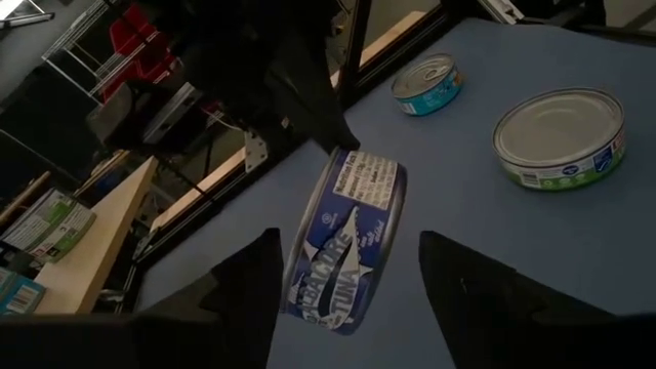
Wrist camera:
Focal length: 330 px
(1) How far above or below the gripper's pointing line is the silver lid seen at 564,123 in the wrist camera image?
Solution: You need 1.6cm up.
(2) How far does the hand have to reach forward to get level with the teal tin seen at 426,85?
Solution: Approx. 32.4cm.
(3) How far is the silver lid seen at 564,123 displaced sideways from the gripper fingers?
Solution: That's 16.7cm to the right.
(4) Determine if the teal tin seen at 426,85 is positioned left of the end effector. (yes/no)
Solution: No.
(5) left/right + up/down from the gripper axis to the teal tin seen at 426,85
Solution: Move the gripper 10.6cm to the right and 3.4cm up.
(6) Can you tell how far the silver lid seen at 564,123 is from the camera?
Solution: About 24.9cm.
